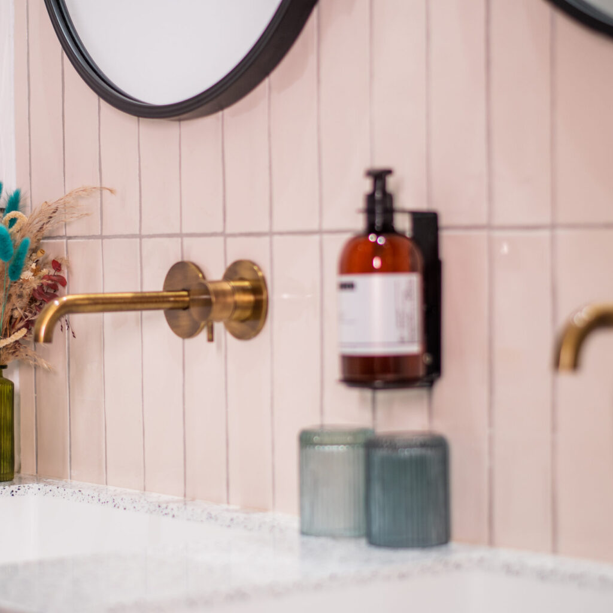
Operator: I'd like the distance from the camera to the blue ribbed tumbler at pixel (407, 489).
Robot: Approximately 1.3m.
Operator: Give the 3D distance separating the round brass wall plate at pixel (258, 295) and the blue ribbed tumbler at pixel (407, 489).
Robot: Approximately 0.3m.
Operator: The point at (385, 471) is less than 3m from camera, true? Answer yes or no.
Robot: Yes.
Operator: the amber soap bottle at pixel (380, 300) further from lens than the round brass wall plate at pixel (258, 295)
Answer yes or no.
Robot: No.
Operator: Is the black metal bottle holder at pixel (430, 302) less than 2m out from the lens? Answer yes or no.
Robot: Yes.
